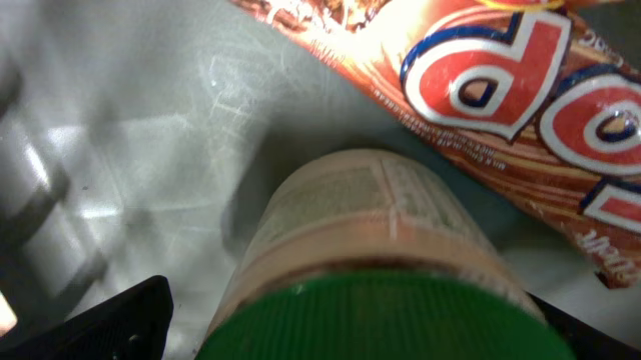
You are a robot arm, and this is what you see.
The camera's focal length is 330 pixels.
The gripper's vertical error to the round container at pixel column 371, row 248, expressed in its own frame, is 4 cm up.
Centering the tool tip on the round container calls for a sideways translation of 1 cm to the right.
